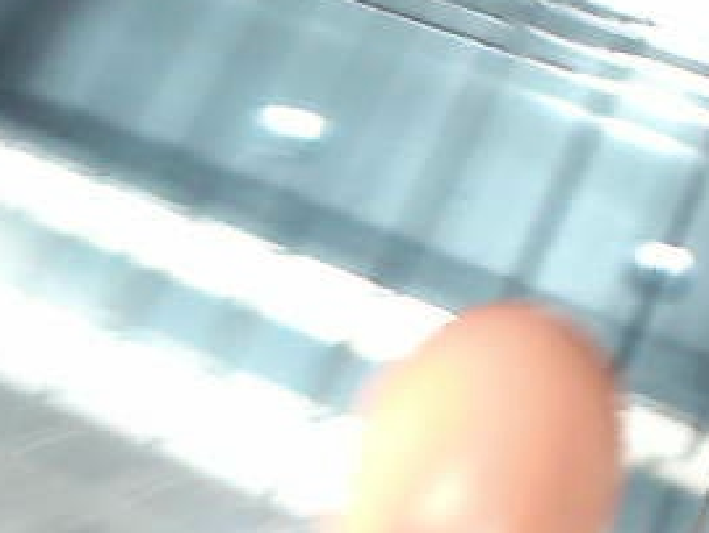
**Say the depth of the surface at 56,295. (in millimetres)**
roughly 326 millimeters

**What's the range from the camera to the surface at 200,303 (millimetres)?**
roughly 290 millimeters

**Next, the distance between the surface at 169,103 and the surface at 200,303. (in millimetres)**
roughly 61 millimeters

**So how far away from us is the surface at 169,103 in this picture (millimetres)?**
roughly 320 millimeters

